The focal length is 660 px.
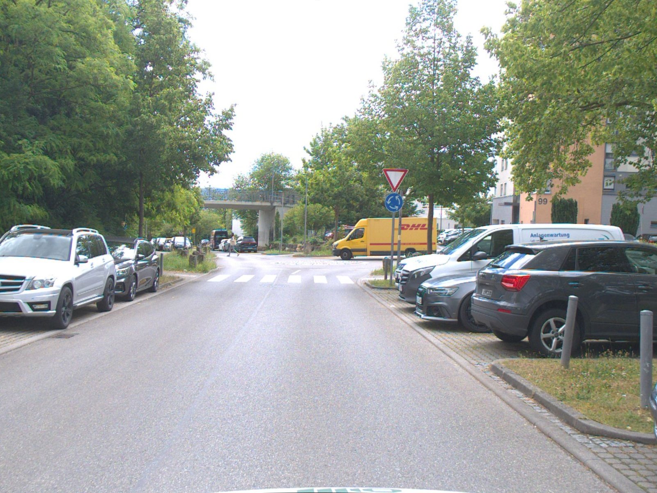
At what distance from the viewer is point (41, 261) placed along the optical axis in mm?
11489

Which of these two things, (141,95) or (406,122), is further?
(406,122)

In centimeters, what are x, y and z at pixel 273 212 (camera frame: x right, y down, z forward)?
(-651, -385, 7793)

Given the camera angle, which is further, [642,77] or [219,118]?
[219,118]

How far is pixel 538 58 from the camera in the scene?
22.8ft

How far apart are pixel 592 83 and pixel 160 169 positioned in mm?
14430

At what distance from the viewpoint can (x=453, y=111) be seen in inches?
802

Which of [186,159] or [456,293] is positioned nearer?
[456,293]

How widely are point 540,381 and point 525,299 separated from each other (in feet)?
6.35

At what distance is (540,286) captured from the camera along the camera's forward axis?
8.74 metres

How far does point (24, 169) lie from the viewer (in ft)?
54.7

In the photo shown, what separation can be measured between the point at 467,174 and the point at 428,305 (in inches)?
490

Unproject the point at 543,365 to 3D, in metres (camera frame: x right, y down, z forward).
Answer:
(2.51, 1.31, 7.78)

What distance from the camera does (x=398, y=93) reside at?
70.9ft

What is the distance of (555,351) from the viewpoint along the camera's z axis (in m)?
8.73

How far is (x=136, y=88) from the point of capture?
2137 cm

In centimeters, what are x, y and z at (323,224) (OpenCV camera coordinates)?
(-51, -212, 6860)

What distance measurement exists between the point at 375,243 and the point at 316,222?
2395cm

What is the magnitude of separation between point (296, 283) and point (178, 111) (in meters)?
6.95

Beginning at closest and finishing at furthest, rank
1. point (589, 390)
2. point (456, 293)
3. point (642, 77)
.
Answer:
point (589, 390), point (642, 77), point (456, 293)

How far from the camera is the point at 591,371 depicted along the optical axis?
23.9 ft

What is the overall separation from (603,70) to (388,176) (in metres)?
14.5

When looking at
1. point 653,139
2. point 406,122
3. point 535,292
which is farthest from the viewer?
point 653,139
